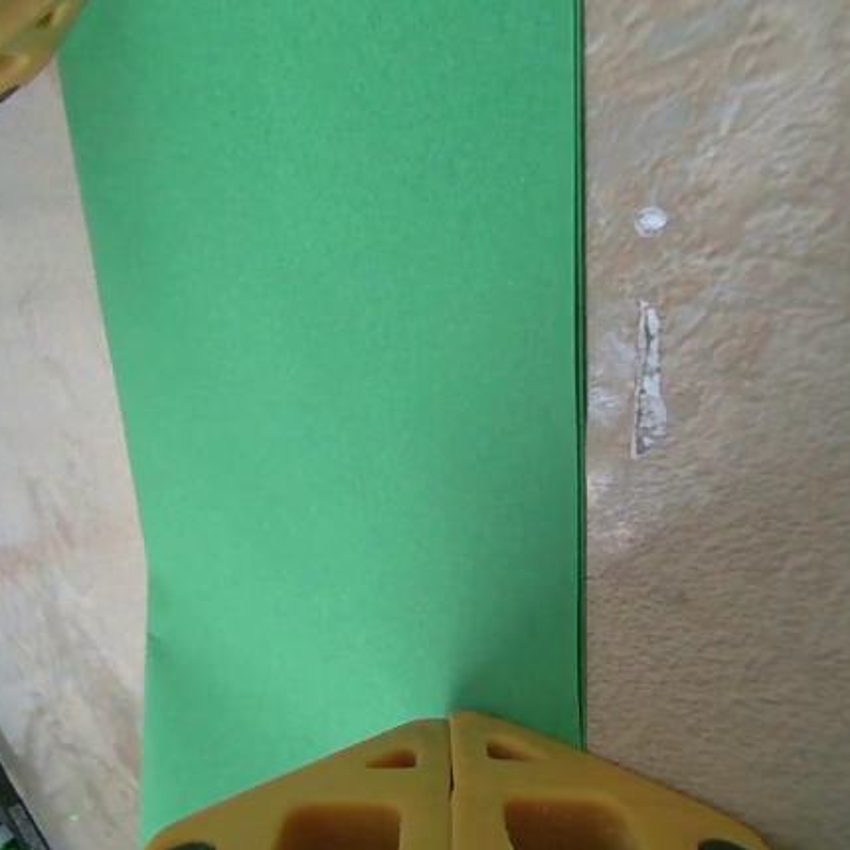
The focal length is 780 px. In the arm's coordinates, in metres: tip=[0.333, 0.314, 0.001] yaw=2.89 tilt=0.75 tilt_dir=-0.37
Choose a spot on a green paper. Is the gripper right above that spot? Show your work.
Green paper: at (331, 188)
Where the gripper would land: (461, 750)
Error right in the image ≈ -0.016 m
Error up in the image ≈ 0.064 m
Image right, in the arm's axes = (cos(yaw), sin(yaw)) = (cos(2.89), sin(2.89)) = (-0.969, 0.249)
Image up, in the arm's axes = (-sin(yaw), cos(yaw)) = (-0.249, -0.969)
Move = error right × image right + error up × image up = -0.016 × (-0.969, 0.249) + 0.064 × (-0.249, -0.969) = (0.000, -0.066) m
New position = tip + move = (0.333, 0.314) + (0.000, -0.066) = (0.333, 0.248) m
Distance to move = √(0.000² + (-0.066)²) = 0.066 m
Lined up (within 0.02 m)? 0.066 ≥ 0.02, so no
